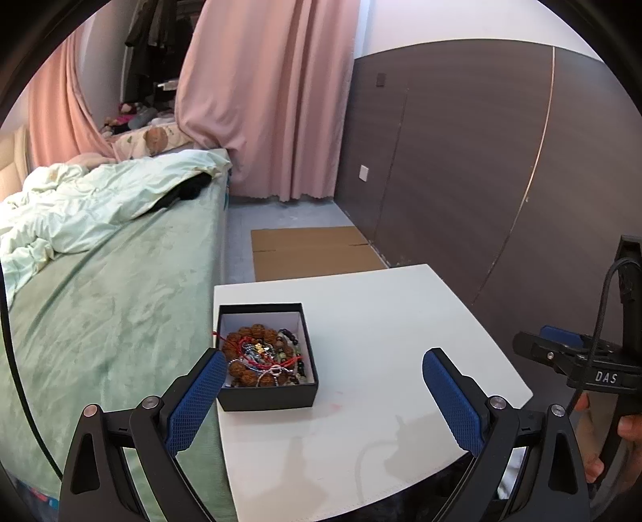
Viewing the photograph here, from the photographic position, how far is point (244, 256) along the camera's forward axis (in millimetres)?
1224

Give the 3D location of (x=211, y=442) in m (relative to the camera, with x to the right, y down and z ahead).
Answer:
(-0.121, 0.177, 0.206)

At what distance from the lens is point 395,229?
1.191 metres

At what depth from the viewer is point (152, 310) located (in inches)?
12.86

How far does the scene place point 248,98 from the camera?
1199 mm

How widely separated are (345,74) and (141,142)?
1.462 m

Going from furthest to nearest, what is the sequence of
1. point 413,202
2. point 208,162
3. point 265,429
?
point 413,202 → point 208,162 → point 265,429

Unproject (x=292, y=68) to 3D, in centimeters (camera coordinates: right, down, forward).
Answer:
(-18.6, -129.2, 109.9)

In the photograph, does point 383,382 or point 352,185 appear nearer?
point 383,382

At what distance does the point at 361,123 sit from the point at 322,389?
155.9cm

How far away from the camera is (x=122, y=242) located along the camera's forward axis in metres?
0.456

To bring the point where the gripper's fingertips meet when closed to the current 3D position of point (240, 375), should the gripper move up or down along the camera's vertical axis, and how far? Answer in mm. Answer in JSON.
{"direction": "down", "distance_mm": 68}

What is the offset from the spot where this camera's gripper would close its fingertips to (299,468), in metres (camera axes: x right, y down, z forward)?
(-0.024, 0.158, 0.067)

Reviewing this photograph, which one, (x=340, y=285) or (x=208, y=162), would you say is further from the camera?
(x=208, y=162)

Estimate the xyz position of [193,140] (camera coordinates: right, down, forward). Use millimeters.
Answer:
(-806, -864, 1210)

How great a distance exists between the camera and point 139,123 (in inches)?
51.89

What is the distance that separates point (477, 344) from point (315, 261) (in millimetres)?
985

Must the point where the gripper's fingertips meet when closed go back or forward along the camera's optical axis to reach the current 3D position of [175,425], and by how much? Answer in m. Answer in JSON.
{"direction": "back", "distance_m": 0.072}

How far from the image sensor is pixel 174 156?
70.5 centimetres

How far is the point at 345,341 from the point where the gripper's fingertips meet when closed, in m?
0.221

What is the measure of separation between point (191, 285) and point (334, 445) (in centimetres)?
34.0

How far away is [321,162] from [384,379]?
1610mm

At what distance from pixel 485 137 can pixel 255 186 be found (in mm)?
1455

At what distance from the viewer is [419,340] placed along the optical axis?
0.356m

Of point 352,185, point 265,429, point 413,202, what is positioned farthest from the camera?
point 352,185

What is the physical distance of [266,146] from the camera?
1431 mm

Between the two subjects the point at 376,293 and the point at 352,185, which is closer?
the point at 376,293
